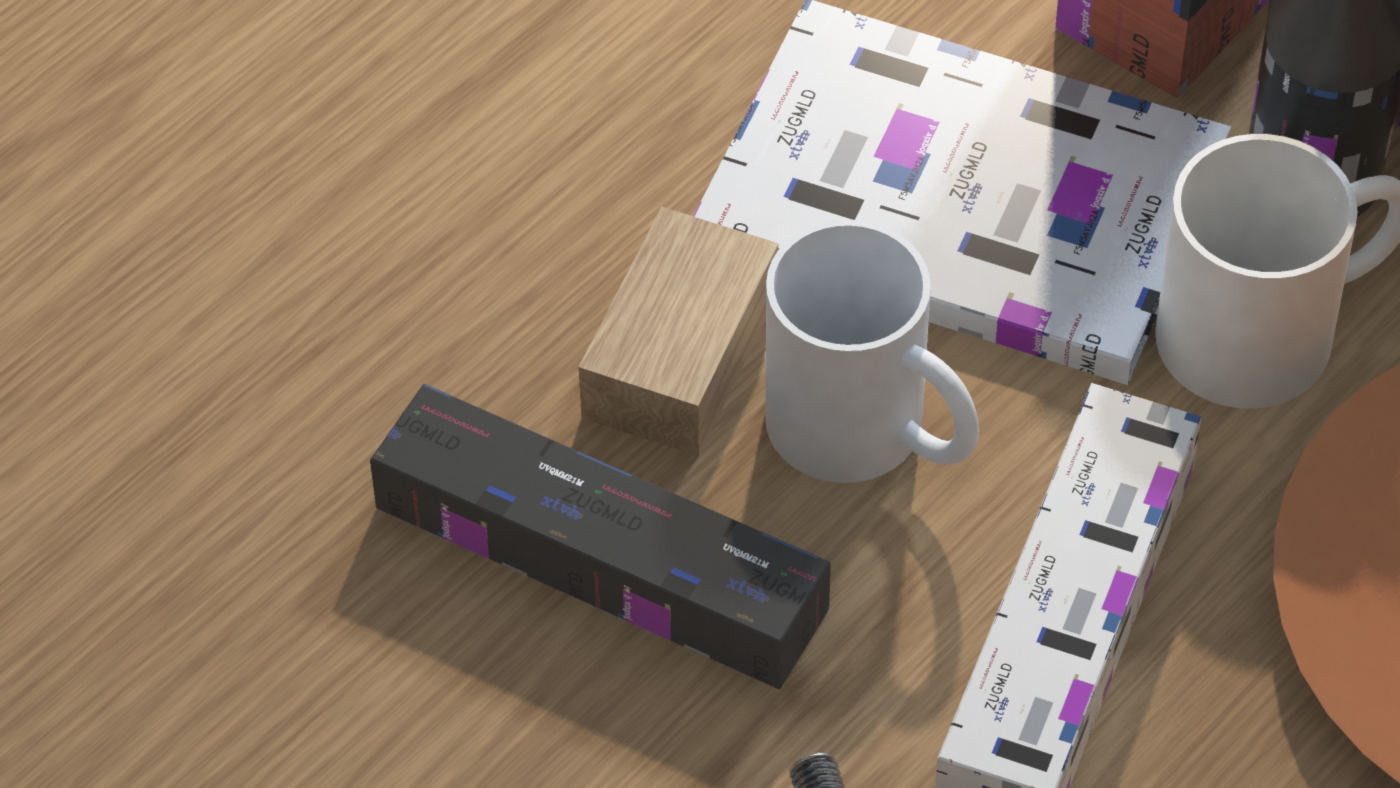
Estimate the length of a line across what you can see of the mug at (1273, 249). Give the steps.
Physical span: about 11.7 cm
Edge pixels: (1215, 402), (1312, 147)
Span in the image = sqrt((1312 - 1215)^2 + (402 - 147)^2) = 273 px
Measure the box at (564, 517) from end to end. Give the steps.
Physical span: about 19.5 cm
Edge pixels: (385, 437), (815, 630)
Span in the image = sqrt((815 - 385)^2 + (630 - 437)^2) = 471 px
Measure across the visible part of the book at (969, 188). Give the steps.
Physical span: about 19.6 cm
Edge pixels: (744, 117), (1165, 251)
Span in the image = sqrt((1165 - 744)^2 + (251 - 117)^2) = 442 px
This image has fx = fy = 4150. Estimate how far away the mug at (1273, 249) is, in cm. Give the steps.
Distance = focal length * physical span / span in the image = 4150 * 11.7 / 273 = 177.9 cm
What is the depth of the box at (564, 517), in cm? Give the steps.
Distance = focal length * physical span / span in the image = 4150 * 19.5 / 471 = 171.8 cm
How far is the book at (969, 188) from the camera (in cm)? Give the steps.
Distance = focal length * physical span / span in the image = 4150 * 19.6 / 442 = 184.0 cm
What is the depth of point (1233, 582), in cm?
171.1
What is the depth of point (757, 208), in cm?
180.5
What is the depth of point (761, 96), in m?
1.842
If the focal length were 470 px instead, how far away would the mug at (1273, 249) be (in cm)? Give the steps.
Distance = focal length * physical span / span in the image = 470 * 11.7 / 273 = 20.1 cm
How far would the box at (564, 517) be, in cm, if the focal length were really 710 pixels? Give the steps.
Distance = focal length * physical span / span in the image = 710 * 19.5 / 471 = 29.4 cm
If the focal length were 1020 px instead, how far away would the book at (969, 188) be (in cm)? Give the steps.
Distance = focal length * physical span / span in the image = 1020 * 19.6 / 442 = 45.2 cm
